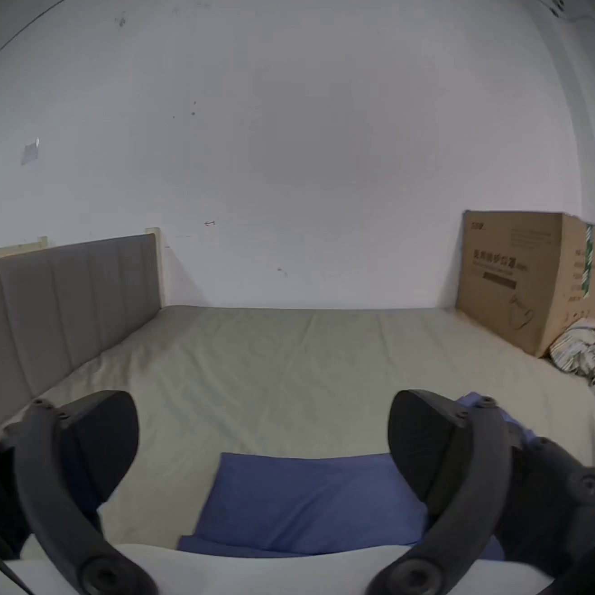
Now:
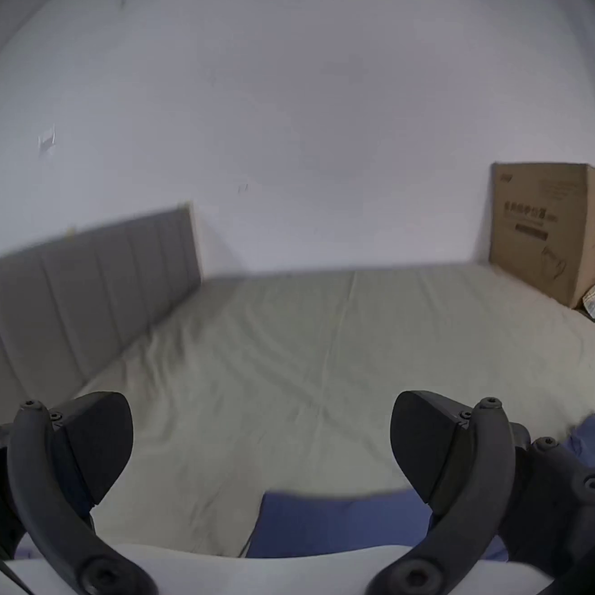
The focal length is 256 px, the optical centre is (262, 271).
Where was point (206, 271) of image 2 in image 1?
[167, 299]
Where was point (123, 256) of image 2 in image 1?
[80, 278]
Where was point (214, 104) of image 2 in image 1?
[193, 132]
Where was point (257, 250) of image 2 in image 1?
[219, 282]
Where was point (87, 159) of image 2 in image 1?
[65, 170]
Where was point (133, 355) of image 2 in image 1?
[81, 378]
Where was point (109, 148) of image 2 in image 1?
[87, 163]
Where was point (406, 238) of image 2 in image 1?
[370, 282]
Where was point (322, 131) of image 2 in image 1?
[294, 170]
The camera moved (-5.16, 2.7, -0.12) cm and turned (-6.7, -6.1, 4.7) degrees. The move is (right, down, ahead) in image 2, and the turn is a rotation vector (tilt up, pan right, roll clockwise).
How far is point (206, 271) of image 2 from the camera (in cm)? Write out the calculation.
In image 1: (167, 299)
Lens distortion: small
Without the rotation = (167, 299) rotated by (6.7, 6.1, -4.7) degrees = (199, 275)
Disparity in x = 199 - 206 = -7 px, too small to triangulate
Estimated depth: about 127.6 cm
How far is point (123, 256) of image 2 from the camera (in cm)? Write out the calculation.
In image 1: (80, 278)
Lens distortion: too large to triangulate
Estimated depth: about 68.4 cm
